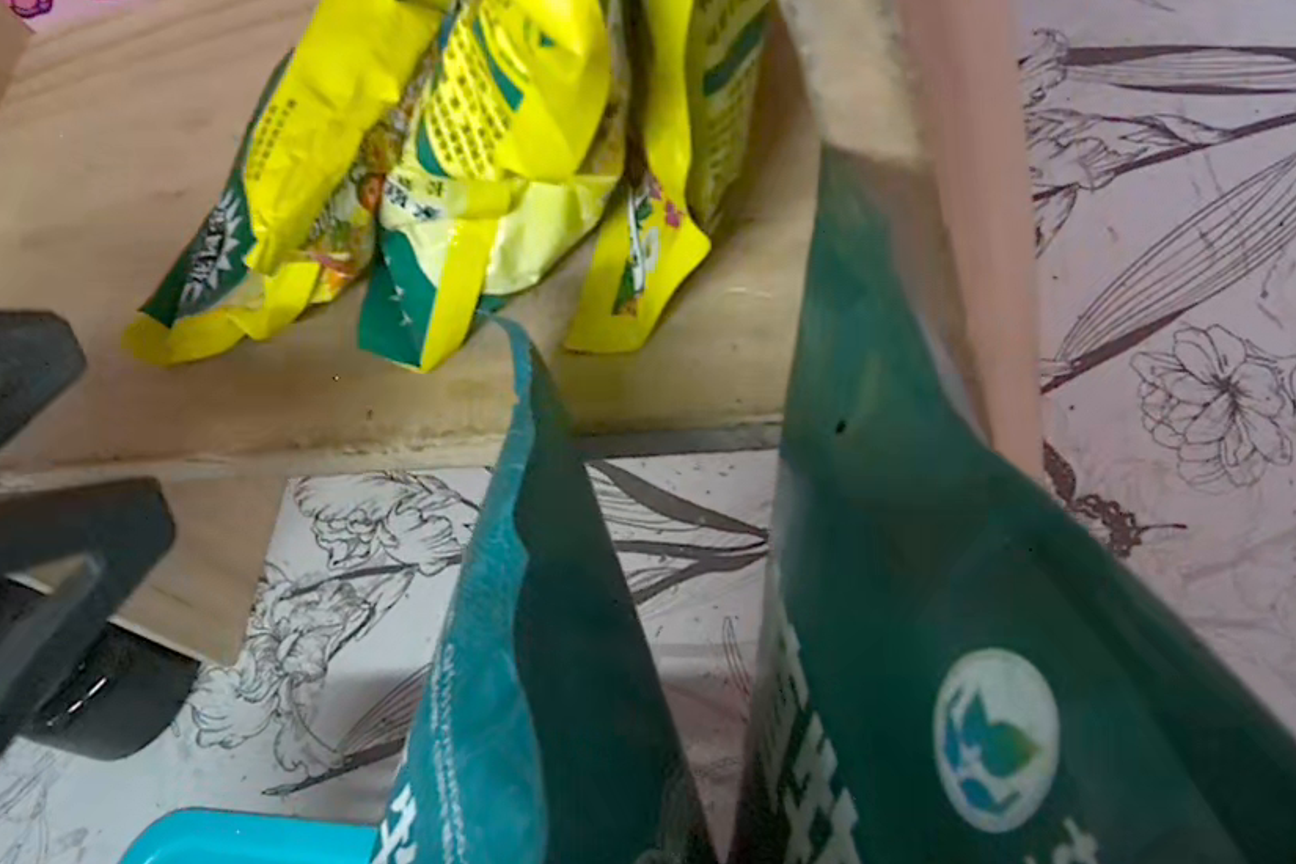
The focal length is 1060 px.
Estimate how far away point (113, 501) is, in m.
0.19
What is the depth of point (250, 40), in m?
0.37
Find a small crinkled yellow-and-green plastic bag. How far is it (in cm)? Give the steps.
Position in the image: (285, 242)
Endpoints: (251, 121), (377, 191)
Apparent span = √((377 - 251)² + (191 - 121)²) = 144 px
Actual span ≈ 2.9 cm
Depth = focal length × actual span / apparent span = 1060 × 2.9 / 144 = 21.3 cm
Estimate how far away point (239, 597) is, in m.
0.55
